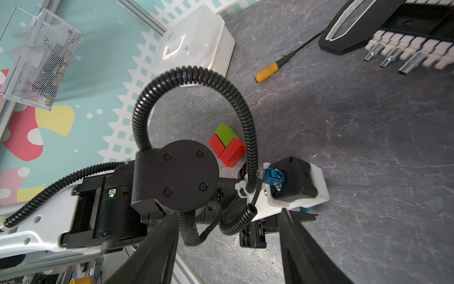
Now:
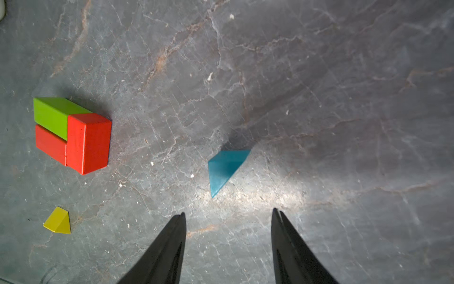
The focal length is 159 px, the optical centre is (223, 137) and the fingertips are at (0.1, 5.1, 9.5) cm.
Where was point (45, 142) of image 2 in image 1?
[214, 143]
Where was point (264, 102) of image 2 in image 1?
[342, 183]
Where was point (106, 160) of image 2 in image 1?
[234, 165]
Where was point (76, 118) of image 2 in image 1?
[237, 141]
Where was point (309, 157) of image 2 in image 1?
[360, 227]
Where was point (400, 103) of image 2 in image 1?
[432, 226]
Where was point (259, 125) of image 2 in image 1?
[334, 193]
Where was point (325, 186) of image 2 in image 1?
[366, 250]
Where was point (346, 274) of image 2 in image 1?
out of view
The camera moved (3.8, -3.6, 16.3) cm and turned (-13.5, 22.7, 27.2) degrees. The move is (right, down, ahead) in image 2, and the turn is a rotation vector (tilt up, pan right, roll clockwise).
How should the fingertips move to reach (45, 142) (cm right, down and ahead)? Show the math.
Same point in image 1: (214, 143)
Lens distortion: small
Without the rotation = (214, 143) rotated by (13.5, -22.7, -27.2) degrees = (142, 125)
Shift in x = 142 - 45 = 97 px
Pixels from centre = 142 - 223 = -81 px
Depth = (focal length · move right - pixels from centre · move ahead) / shift = (159 · 3.8 - (-81) · 16.3) / 97 = (604.2 - (-1320.3)) / 97 = 1924.5 / 97 = 19.8 cm
Right of the camera = (x - centre x) · depth / focal length = (45 - 223) · 19.8 / 159 = -22.2 cm
Down from the camera = (y - centre y) · depth / focal length = (142 - 137) · 19.8 / 159 = 0.6 cm
Offset = (right, down, depth) - fingertips = (-22.2, 0.6, 19.8) - (0.1, 5.1, 9.5) = (-22.3, -4.5, 10.3) cm
Would closing now pinch that exact spot? no
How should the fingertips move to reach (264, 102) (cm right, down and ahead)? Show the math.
Same point in image 1: (342, 183)
Lens distortion: small
Without the rotation = (342, 183) rotated by (13.5, -22.7, -27.2) degrees = (262, 106)
Shift in y = 106 - 102 = 4 px, too small to triangulate
Estimated depth ≈ 13.4 cm
Right of the camera ≈ 3.5 cm
Down from the camera ≈ -2.8 cm
Offset = (right, down, depth) - fingertips = (3.5, -2.8, 13.4) - (0.1, 5.1, 9.5) = (3.4, -7.9, 3.9) cm
Would closing now pinch that exact spot? no
